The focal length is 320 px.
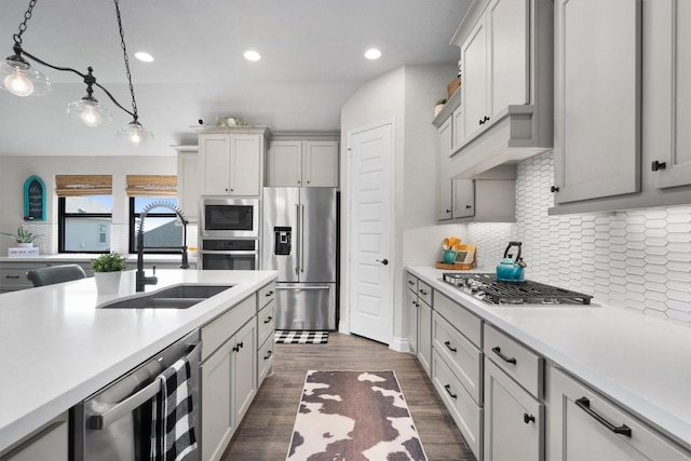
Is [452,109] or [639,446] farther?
[452,109]

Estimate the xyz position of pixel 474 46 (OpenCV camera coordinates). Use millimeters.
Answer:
(839, -1194, 2098)

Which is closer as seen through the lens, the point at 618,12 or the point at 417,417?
the point at 618,12

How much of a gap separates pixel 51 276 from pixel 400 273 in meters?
2.90

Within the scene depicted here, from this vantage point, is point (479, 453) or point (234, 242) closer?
point (479, 453)

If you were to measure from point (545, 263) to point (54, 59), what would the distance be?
483cm

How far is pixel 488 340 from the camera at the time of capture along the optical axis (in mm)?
1429

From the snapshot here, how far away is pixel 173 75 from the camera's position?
3641mm

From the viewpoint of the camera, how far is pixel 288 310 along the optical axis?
3.97 meters

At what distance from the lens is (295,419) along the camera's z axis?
208 centimetres

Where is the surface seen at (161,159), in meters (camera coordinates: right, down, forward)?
(-2.97, -1.15, 5.20)

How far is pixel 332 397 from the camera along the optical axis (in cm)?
234

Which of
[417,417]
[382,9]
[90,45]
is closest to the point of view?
[417,417]

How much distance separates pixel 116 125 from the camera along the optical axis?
15.3 ft

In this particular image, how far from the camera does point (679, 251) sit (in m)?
1.17

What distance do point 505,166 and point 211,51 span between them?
9.60 feet

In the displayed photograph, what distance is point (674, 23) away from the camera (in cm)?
87

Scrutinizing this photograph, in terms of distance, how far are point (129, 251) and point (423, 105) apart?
16.2 ft

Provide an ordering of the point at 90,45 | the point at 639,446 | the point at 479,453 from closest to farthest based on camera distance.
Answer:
the point at 639,446
the point at 479,453
the point at 90,45

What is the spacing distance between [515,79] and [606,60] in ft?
1.69

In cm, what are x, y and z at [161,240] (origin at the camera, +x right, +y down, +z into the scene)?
(-305, 16, 534)

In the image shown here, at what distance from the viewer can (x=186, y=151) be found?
4719 mm

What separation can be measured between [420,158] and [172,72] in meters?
2.90
